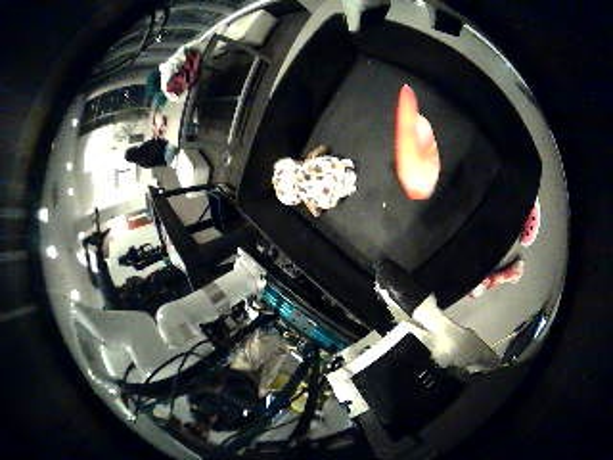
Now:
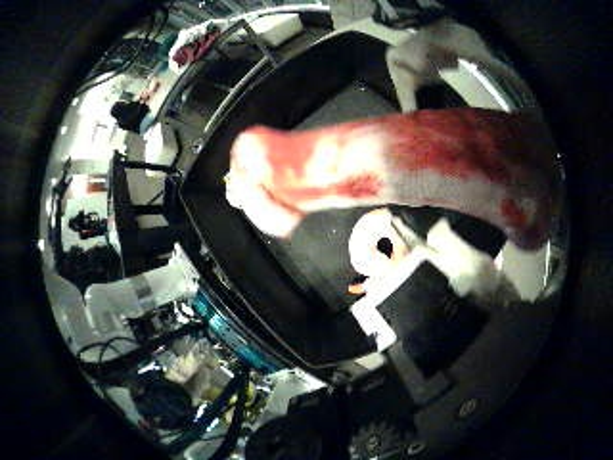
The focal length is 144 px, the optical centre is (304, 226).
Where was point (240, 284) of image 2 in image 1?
[309, 270]
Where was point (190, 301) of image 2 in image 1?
[259, 296]
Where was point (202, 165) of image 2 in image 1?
[250, 172]
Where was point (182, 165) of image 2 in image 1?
[218, 179]
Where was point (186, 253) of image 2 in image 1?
[250, 255]
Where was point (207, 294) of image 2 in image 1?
[276, 286]
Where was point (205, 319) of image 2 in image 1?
[275, 309]
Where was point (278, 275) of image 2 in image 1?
[339, 256]
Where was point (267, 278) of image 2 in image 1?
[330, 261]
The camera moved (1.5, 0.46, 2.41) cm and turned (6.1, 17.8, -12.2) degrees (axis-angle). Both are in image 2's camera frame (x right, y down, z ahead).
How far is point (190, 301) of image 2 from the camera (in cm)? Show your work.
Same point in image 1: (259, 296)
Lens distortion: too large to triangulate
Estimated depth ≈ 35.2 cm
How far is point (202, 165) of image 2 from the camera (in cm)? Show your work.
Same point in image 1: (250, 172)
Lens distortion: too large to triangulate
Estimated depth ≈ 19.5 cm
